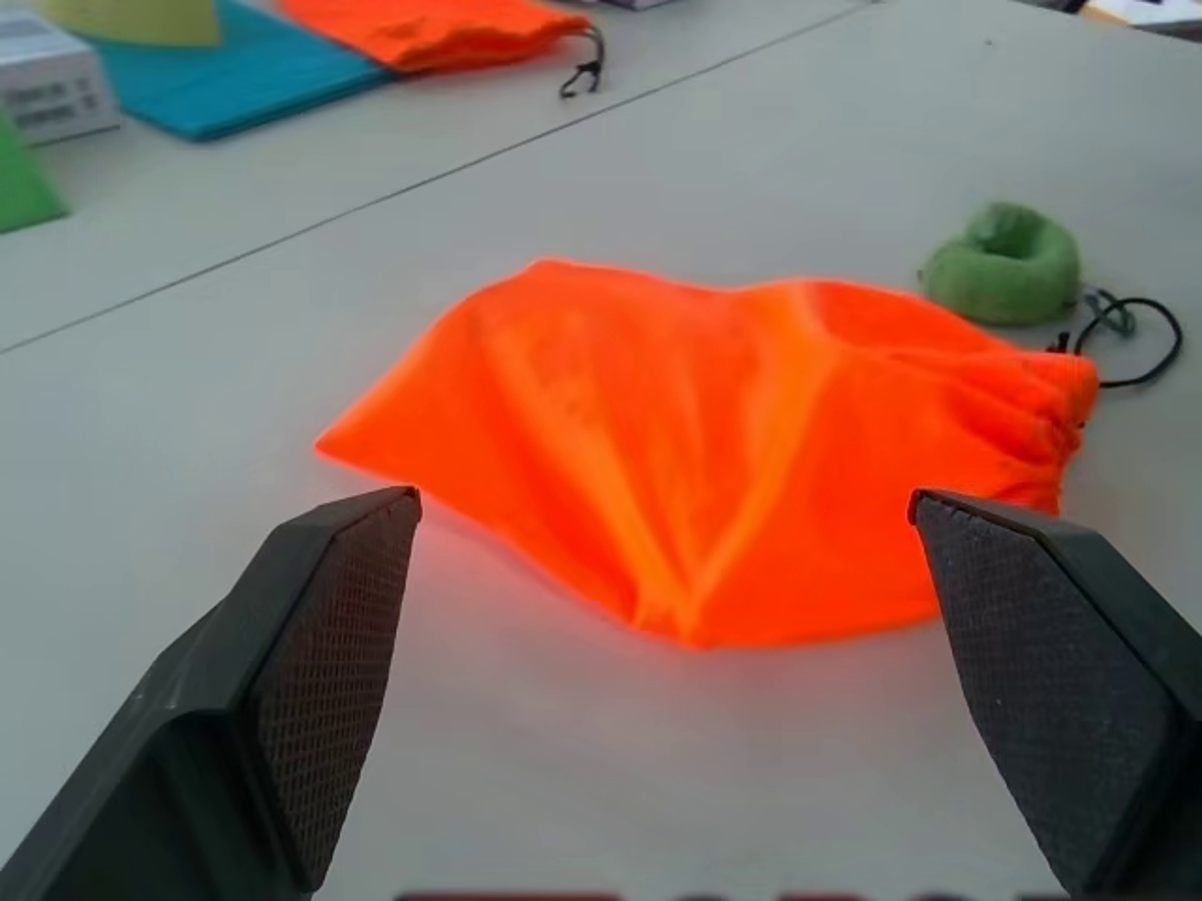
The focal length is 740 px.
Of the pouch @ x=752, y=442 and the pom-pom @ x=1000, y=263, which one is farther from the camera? pom-pom
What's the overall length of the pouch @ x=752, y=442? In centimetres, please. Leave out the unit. 18.8
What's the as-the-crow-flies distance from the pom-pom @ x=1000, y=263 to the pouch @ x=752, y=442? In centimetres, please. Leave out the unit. 15.9
